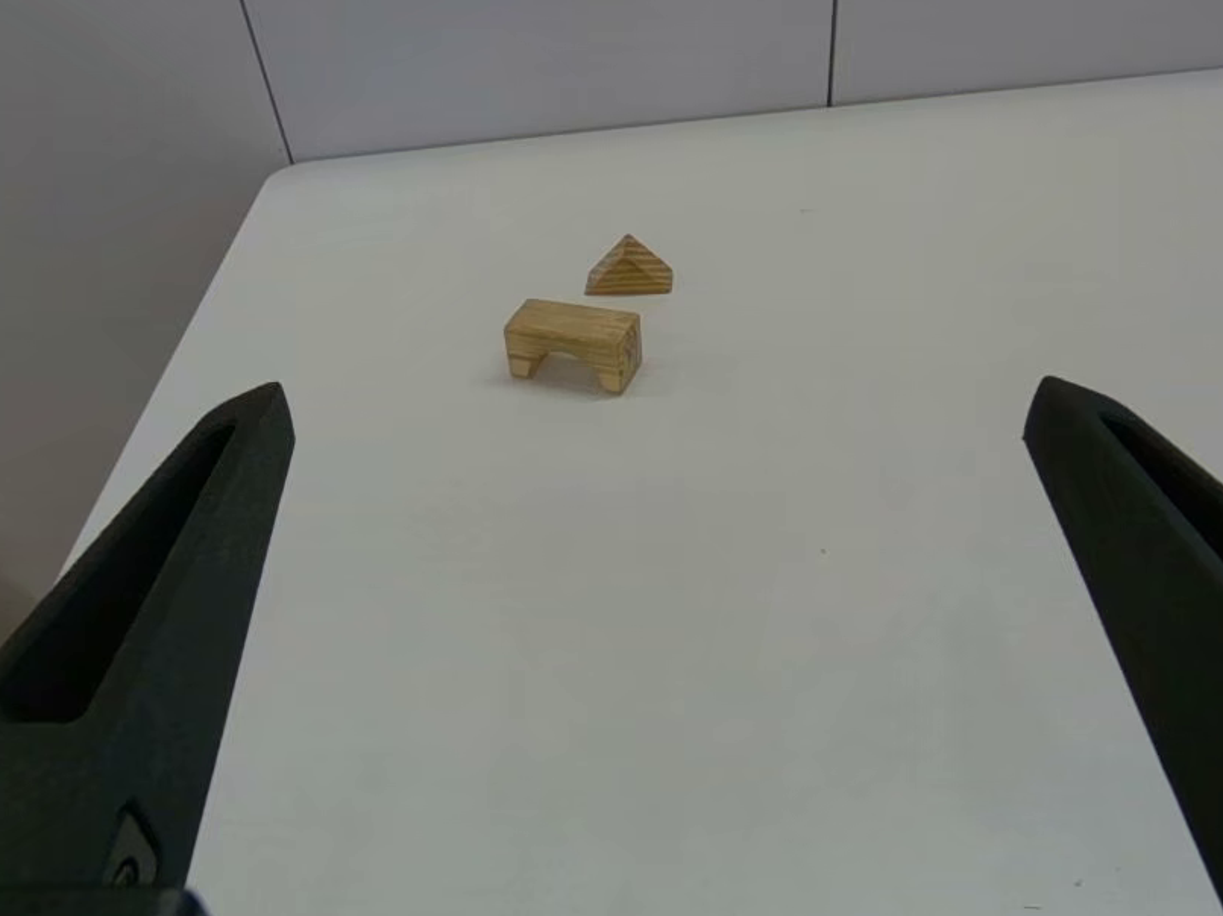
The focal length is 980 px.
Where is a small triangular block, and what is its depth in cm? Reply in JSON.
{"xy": [630, 275], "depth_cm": 54.3}
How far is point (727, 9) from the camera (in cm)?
66.5
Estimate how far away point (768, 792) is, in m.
0.317
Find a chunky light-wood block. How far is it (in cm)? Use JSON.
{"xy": [550, 328], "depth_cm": 47.0}
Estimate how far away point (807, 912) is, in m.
0.287
